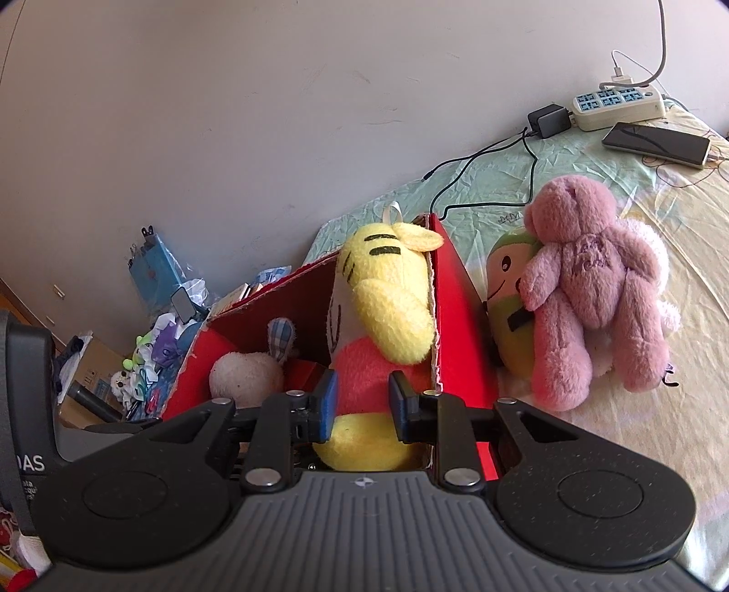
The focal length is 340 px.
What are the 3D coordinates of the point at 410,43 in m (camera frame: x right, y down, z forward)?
(0.073, -0.424, 0.455)

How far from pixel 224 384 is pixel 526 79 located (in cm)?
63.8

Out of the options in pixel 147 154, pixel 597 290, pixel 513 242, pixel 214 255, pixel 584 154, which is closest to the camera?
pixel 597 290

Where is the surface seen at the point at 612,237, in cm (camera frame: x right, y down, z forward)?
(15.6, -3.7, 17.2)

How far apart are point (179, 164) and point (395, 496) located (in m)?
0.844

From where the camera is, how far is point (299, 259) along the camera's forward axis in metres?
0.827

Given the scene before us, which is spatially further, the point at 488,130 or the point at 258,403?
the point at 488,130

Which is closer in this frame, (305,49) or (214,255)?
(305,49)

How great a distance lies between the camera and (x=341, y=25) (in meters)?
0.444

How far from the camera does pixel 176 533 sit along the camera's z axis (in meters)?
0.038

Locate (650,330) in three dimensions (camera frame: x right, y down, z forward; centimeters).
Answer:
(16.7, 2.1, 14.7)

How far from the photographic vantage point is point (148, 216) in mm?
796

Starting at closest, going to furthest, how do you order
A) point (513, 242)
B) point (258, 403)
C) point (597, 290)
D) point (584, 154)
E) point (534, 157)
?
point (597, 290) → point (513, 242) → point (258, 403) → point (584, 154) → point (534, 157)

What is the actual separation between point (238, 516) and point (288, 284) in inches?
10.92

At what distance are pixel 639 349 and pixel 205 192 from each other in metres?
0.842

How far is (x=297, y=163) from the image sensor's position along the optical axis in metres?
0.651

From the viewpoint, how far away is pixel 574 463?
0.054 metres

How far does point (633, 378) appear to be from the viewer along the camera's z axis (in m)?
0.147

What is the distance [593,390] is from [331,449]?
7.96 inches

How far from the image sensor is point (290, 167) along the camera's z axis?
0.659 m

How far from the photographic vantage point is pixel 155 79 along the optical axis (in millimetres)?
523

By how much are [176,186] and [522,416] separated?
0.876 meters

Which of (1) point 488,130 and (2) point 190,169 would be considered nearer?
(1) point 488,130
